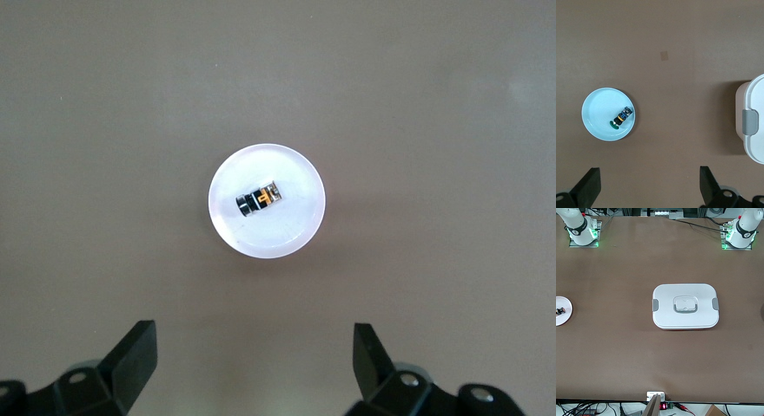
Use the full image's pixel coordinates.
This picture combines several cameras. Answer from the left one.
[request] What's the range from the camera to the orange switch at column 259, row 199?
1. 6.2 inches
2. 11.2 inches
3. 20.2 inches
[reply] 3
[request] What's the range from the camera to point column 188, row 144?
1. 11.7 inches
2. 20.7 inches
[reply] 2
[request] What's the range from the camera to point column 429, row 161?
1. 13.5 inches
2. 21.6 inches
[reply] 2
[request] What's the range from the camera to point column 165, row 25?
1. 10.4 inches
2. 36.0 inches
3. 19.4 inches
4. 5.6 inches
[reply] 3
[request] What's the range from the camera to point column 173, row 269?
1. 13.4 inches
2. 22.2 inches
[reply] 2
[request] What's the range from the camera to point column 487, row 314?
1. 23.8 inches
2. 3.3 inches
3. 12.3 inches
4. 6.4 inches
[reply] 1
